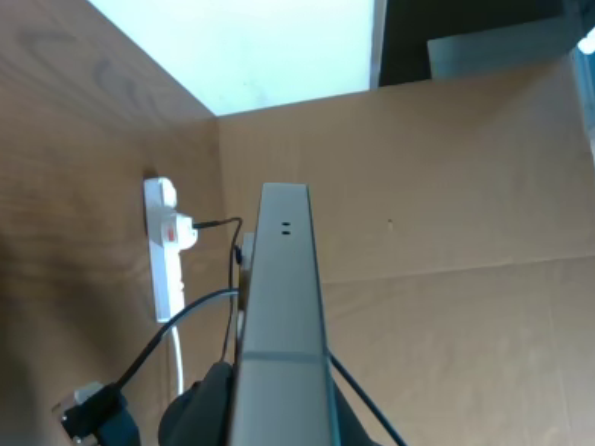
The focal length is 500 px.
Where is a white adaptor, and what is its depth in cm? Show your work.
Pixel: (171, 230)
Edges: (166, 178), (180, 311)
Size in pixels = sqrt((180 - 166)^2 + (311 - 178)^2) = 134 px
Actual size: about 19.6 cm
Depth = focal length * actual size / size in pixels = 500 * 19.6 / 134 = 73.1 cm
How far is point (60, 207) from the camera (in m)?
0.501
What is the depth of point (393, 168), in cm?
105.1
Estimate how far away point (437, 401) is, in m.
0.989
